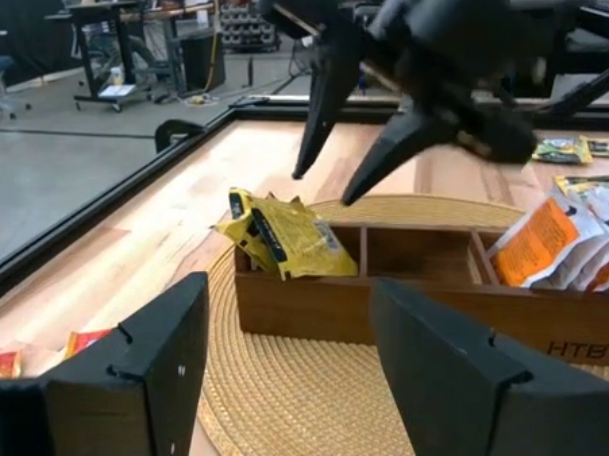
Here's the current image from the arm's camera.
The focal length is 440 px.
In the gripper's frame, where vertically is the long narrow brown box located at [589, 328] compared with the gripper's line of pointing?
86 mm down
Say whether the arm needs to shift left or right to align with the long narrow brown box.
right
gripper pushed 270 mm where it points... still short of the long narrow brown box? (yes/no)
no
